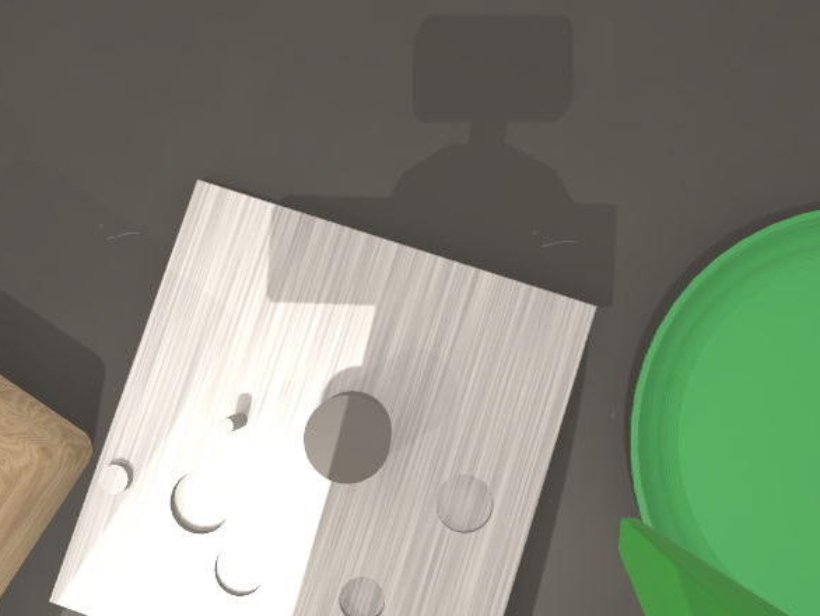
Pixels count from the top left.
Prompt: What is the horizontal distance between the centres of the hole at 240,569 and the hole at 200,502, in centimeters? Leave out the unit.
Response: 3

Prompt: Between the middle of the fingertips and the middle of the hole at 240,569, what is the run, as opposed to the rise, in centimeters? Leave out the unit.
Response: 8

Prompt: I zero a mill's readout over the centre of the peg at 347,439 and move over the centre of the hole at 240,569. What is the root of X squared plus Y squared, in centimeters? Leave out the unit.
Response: 8

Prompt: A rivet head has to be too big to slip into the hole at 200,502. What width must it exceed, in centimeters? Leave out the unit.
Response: 3

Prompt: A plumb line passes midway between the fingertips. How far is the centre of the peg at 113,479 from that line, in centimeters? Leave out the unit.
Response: 11

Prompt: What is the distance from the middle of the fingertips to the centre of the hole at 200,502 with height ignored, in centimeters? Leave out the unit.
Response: 8

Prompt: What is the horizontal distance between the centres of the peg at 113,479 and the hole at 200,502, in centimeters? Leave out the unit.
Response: 4

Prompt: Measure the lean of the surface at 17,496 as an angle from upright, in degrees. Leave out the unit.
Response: 0

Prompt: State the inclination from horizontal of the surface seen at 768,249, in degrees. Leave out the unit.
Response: 27

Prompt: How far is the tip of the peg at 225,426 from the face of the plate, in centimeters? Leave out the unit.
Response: 3

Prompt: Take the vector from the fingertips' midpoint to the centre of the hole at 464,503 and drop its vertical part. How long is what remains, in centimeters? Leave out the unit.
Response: 6

